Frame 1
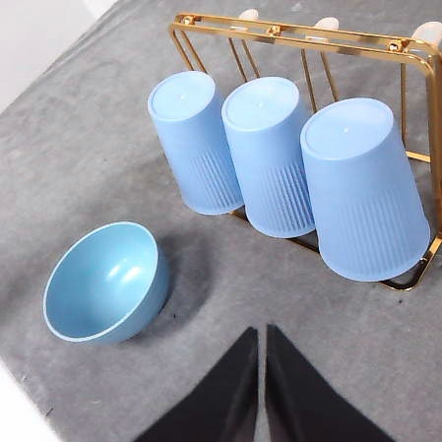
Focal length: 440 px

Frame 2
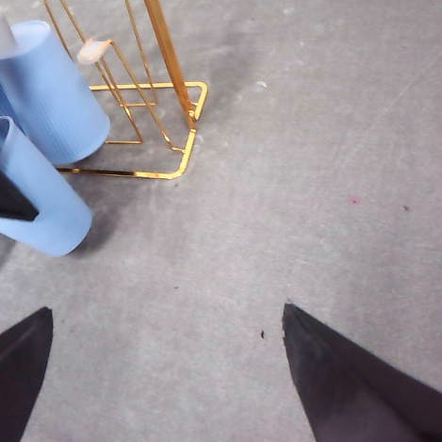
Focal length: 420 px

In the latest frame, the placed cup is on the left.
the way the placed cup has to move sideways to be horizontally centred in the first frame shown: left.
